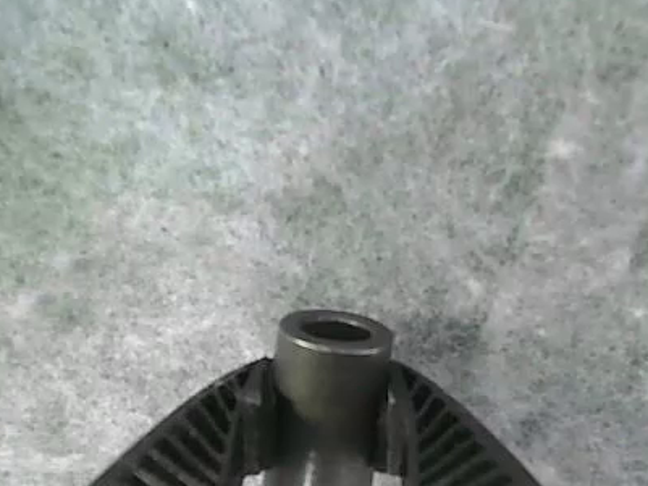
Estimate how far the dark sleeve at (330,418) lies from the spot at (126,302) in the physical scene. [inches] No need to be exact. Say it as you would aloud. Two inches
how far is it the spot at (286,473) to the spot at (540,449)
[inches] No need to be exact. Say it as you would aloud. Two inches
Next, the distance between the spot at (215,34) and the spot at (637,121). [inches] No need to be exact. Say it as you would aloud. Three inches
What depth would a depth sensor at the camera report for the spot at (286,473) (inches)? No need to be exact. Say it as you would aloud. Four inches
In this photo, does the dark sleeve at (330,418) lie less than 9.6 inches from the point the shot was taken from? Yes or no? Yes
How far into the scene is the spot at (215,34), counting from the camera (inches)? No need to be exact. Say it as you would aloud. Five inches
